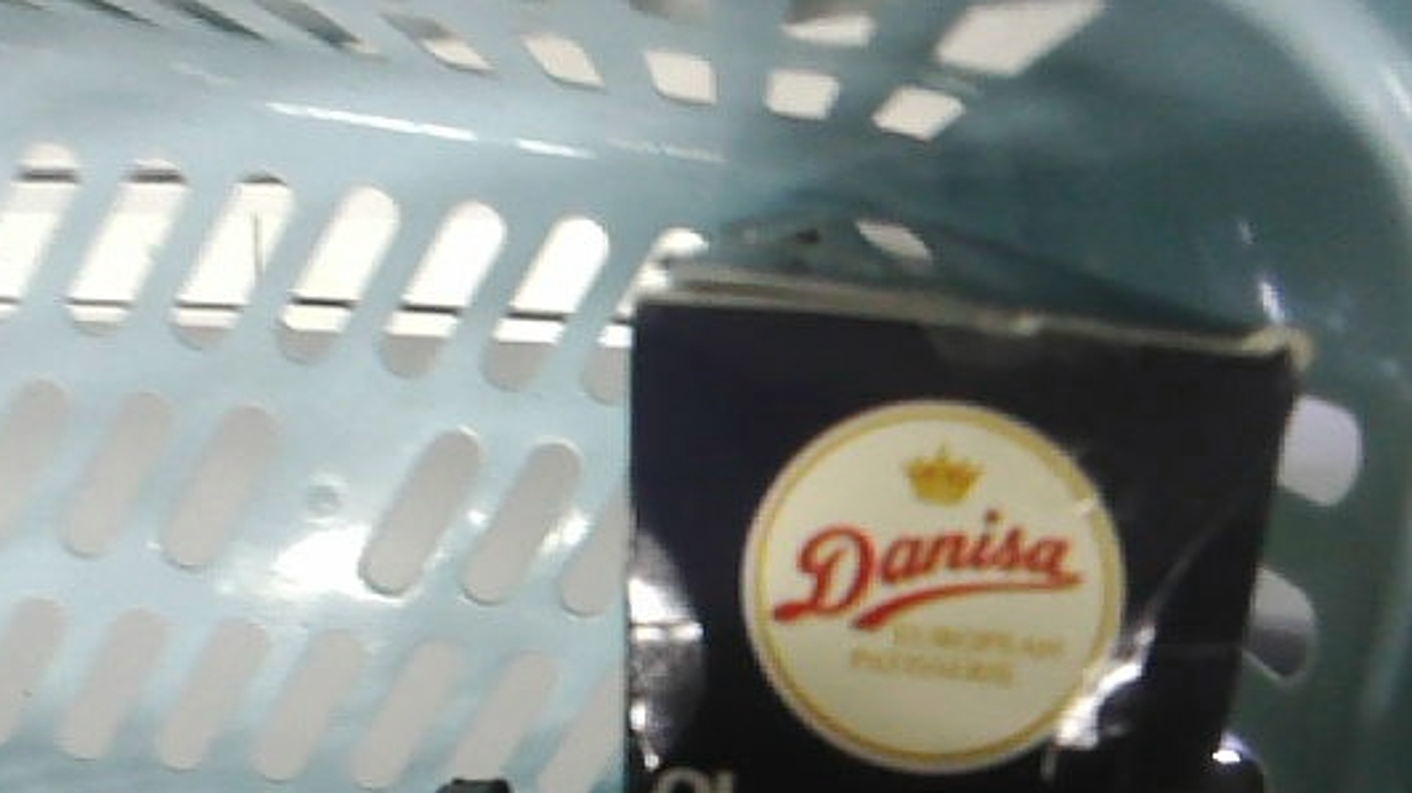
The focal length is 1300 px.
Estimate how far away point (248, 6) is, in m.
0.187
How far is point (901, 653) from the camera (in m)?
0.085
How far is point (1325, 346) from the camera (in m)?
0.124
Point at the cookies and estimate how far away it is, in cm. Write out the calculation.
Pixel: (922, 746)
Endpoints: (630, 746), (1206, 764)
Size in the image = √((1206 − 630)² + (764 − 746)²) = 576 px
Real size ≈ 3.9 cm
Depth = focal length × real size ÷ size in the image = 1300 × 3.9 ÷ 576 = 8.8 cm
